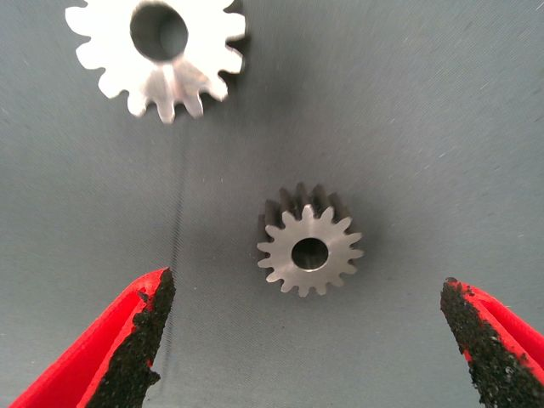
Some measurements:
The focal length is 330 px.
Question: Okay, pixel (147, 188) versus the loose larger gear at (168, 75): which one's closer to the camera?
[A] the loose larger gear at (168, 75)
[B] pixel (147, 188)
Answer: A

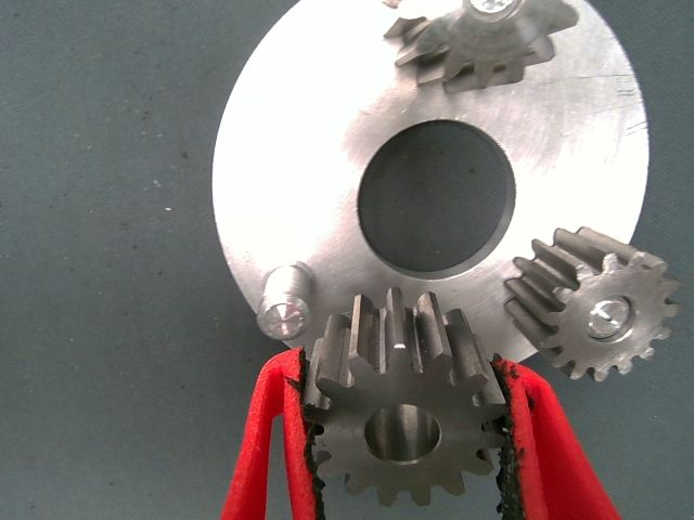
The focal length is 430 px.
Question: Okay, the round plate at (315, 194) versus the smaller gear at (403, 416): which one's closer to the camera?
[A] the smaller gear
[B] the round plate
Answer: A

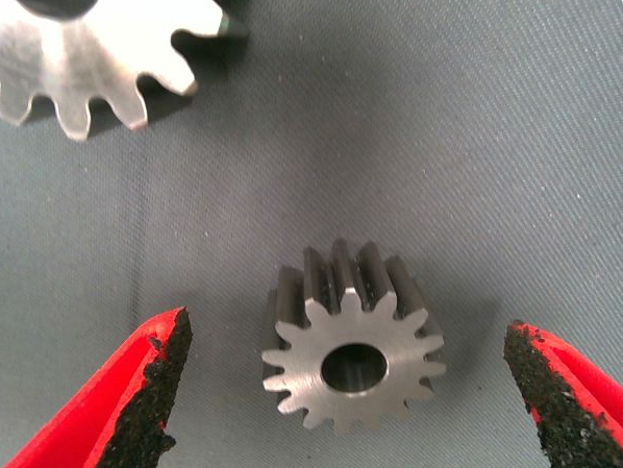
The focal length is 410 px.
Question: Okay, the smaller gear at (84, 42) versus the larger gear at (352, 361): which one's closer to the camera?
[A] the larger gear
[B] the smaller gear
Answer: B

